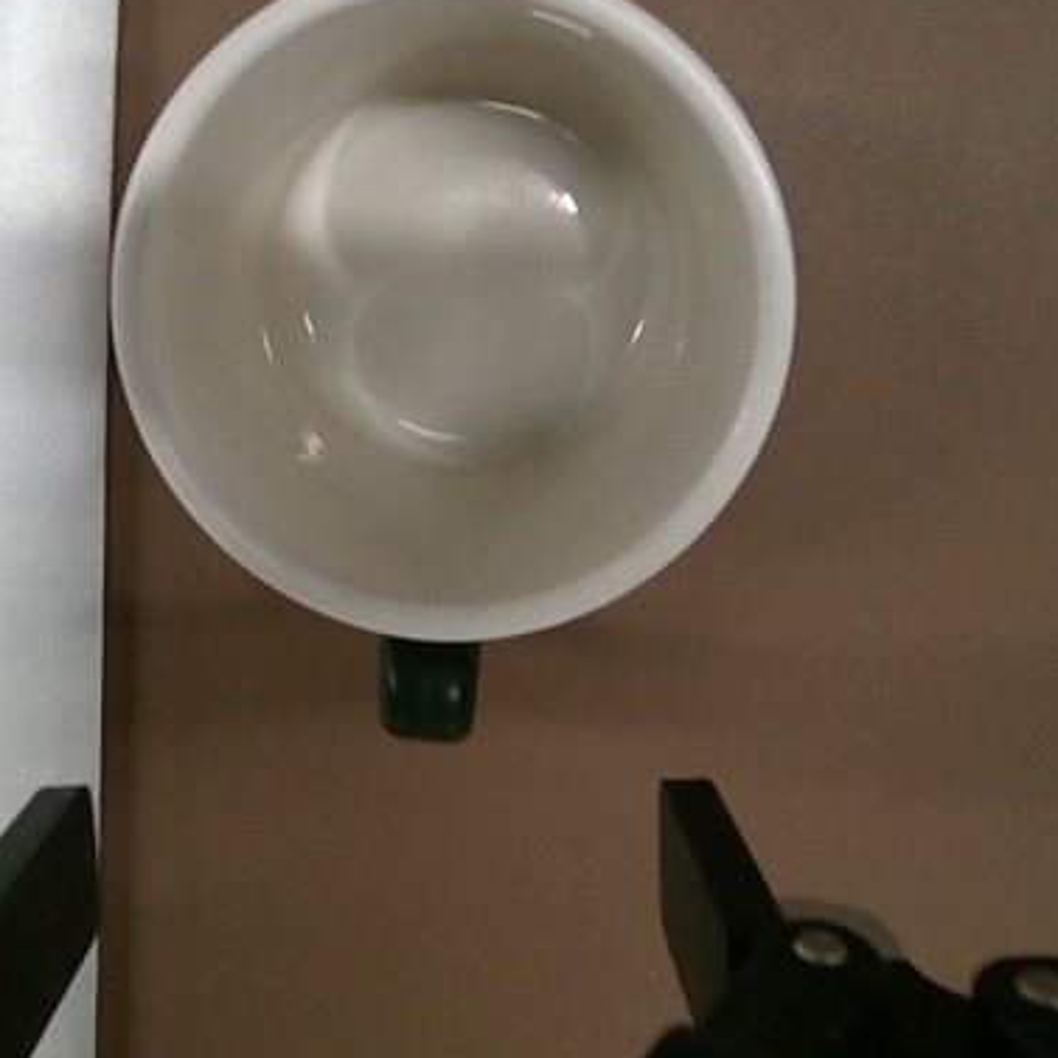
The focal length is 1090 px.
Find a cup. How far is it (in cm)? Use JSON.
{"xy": [453, 248], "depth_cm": 23.1}
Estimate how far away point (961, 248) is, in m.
0.23
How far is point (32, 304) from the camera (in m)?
0.24
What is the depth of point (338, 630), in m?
0.25
